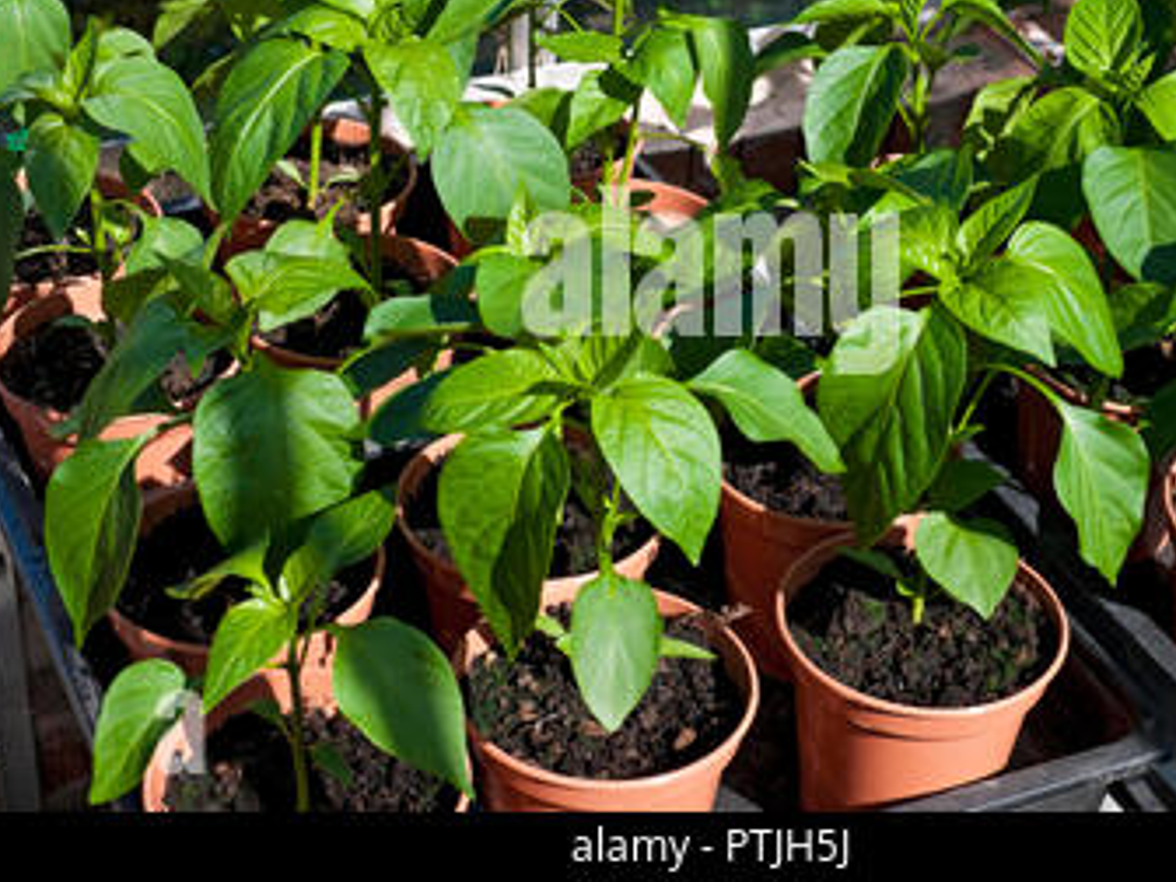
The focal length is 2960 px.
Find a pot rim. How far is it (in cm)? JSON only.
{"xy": [687, 771], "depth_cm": 104.5}
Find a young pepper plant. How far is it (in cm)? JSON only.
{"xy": [624, 481], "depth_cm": 96.7}
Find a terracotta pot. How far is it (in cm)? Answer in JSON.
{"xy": [614, 792], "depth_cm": 103.9}
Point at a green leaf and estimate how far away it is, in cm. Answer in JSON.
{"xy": [890, 407], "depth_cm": 101.8}
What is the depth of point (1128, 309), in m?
1.111
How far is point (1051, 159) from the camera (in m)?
1.136
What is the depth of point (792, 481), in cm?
120.0
